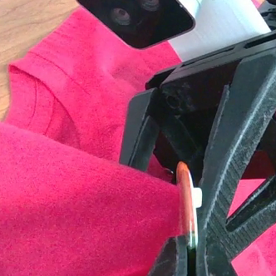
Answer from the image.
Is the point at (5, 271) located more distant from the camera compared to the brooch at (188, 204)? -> yes
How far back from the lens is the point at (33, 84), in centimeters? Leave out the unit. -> 24.2
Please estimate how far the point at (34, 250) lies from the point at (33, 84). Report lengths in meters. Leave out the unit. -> 0.129
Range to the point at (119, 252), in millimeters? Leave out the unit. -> 142
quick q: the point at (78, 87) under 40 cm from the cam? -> yes
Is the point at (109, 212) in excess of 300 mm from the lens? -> no
